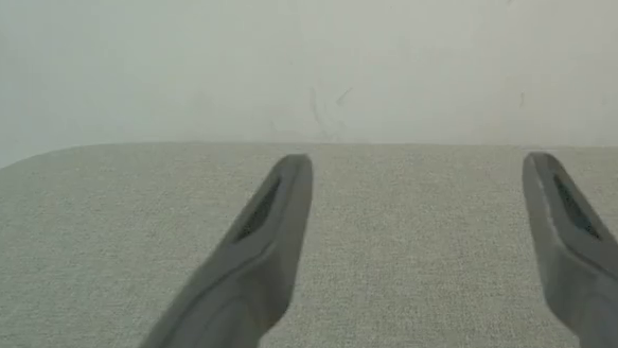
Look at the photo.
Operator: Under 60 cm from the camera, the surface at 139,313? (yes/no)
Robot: yes
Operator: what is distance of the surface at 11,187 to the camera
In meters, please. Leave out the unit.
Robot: 0.520
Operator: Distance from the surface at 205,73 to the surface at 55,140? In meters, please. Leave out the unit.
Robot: 0.222
